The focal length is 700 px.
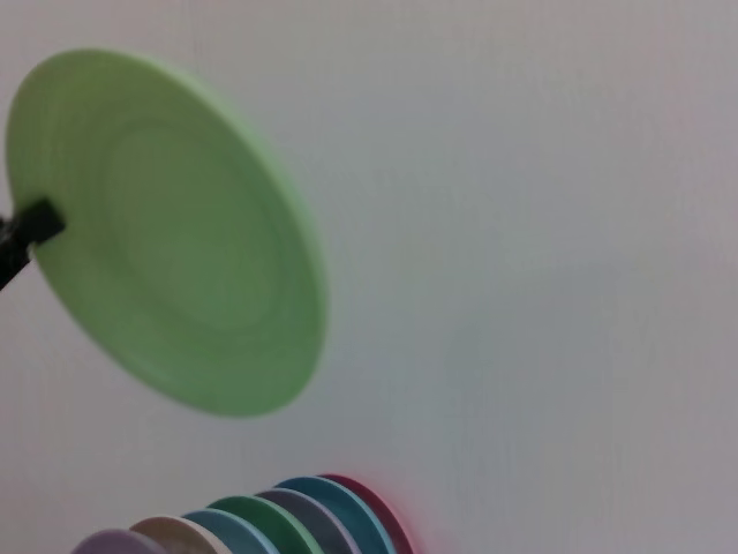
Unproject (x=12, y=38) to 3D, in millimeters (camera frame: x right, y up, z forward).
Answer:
(-463, 305, 894)

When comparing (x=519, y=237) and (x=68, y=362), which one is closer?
(x=519, y=237)

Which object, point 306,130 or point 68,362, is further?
point 68,362

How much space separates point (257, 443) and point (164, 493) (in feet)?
0.53

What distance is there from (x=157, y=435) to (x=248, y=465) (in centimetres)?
13.8

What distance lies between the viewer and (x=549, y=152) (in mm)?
532

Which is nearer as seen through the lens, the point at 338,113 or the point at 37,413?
the point at 338,113

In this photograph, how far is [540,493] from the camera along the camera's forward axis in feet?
1.77

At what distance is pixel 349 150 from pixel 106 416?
470mm

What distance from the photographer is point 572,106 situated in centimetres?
52.2

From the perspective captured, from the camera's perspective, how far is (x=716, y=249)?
47.2 cm

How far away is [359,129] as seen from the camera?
2.056 feet

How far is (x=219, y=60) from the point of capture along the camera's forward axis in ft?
2.33

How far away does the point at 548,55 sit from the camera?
53.1 cm

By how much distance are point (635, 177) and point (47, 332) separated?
749mm

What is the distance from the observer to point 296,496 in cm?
57.8

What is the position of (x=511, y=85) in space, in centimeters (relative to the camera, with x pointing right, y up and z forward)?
(10.5, 15.0, 54.7)

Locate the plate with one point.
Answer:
(163, 231)
